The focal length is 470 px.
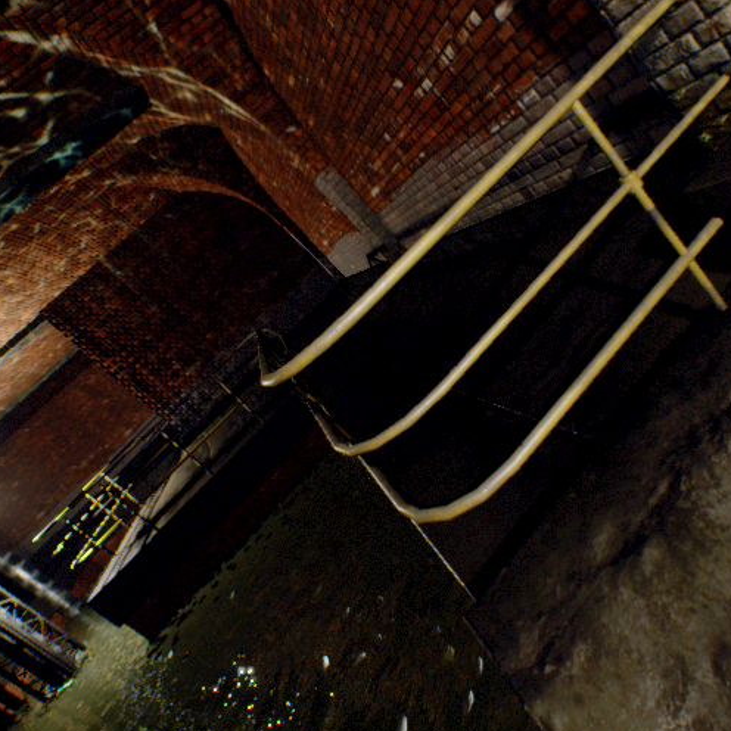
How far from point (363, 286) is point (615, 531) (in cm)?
816

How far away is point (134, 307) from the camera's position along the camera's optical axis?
10.2 m

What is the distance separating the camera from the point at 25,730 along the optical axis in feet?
38.4

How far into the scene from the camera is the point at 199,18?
489 centimetres

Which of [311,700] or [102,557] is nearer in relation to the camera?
[311,700]

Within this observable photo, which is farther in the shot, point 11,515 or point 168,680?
point 11,515

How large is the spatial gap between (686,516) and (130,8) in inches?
234

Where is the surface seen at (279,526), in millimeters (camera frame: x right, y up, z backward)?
(-1550, -2917, -9101)

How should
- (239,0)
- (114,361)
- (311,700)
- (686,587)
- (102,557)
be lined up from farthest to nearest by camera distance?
(102,557) → (114,361) → (311,700) → (239,0) → (686,587)

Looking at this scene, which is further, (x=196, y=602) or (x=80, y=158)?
(x=196, y=602)

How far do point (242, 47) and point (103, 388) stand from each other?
57.0ft

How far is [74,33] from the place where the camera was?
4.33 m

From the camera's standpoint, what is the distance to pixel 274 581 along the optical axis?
9.20m

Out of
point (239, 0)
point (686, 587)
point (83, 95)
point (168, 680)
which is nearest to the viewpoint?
point (686, 587)

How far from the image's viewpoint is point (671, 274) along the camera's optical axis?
1677mm

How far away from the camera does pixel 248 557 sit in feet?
29.7

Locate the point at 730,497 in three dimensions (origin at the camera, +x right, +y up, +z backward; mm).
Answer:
(1036, -369, -1309)

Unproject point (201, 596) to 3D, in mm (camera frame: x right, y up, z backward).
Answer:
(-2859, -4011, -8923)

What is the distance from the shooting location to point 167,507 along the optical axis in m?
9.40

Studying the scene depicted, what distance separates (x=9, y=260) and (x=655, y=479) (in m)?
9.38

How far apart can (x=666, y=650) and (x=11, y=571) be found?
1770 cm

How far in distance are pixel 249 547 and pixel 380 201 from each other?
664 centimetres

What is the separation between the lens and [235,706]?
12769mm
